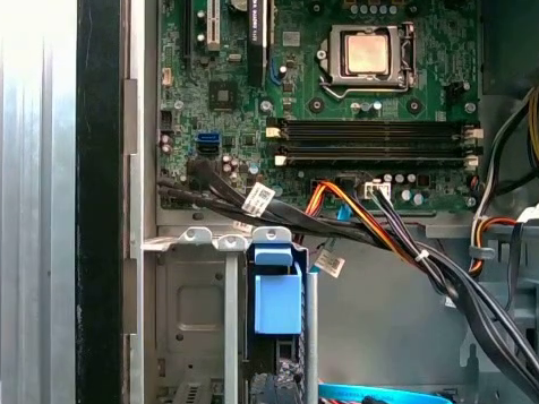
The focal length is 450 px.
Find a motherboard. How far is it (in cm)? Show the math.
Pixel: (318, 60)
Edge pixels: (161, 78), (478, 78)
Apparent size = 478 - 161 = 317 px
Physical size ≈ 24.2 cm
Depth = focal length · physical size / apparent size = 450 · 24.2 / 317 = 34.4 cm
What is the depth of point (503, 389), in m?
0.31
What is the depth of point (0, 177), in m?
0.35
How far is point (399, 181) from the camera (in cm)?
32.9
